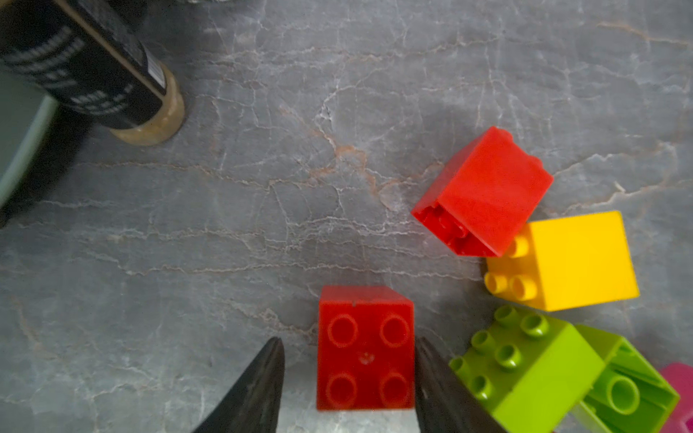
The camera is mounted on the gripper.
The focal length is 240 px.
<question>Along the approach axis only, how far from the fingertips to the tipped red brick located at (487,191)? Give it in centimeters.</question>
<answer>2.6 cm.</answer>
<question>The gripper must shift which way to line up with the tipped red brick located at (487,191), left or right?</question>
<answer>My answer: right.</answer>
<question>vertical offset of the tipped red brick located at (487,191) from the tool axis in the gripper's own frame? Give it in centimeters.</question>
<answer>Shift 5.4 cm up.</answer>
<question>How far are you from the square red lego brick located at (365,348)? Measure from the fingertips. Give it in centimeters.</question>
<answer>2.4 cm, roughly.</answer>
